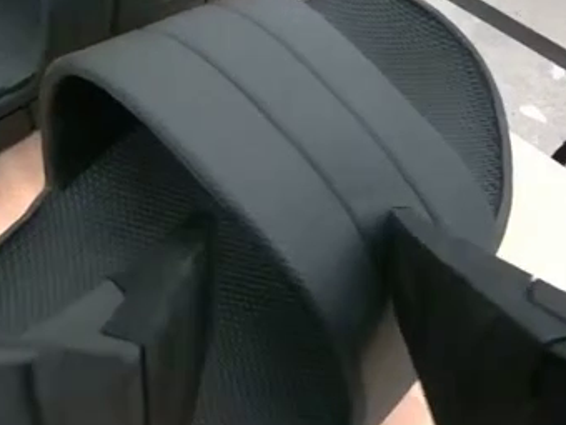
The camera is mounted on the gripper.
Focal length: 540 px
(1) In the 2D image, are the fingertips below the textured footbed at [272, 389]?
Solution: No.
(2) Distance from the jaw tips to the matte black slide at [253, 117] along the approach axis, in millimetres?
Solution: Still 5 millimetres.
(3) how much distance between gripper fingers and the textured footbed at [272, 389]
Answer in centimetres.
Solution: 4.2 centimetres.
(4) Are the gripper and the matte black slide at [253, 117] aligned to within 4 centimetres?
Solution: Yes.
